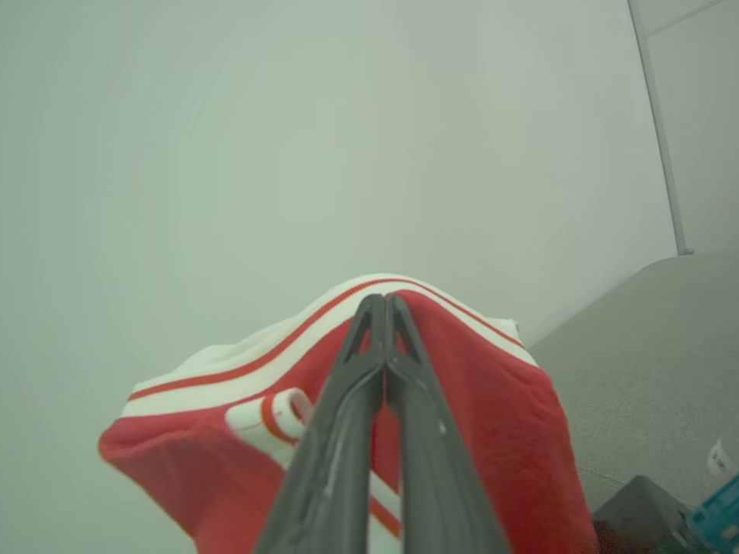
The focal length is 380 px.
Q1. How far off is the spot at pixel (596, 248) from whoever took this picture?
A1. 1115 millimeters.

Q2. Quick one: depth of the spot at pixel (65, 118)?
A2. 440 millimeters.

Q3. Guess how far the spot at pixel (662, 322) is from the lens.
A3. 750 millimeters.

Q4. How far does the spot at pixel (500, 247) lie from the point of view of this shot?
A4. 857 millimeters.

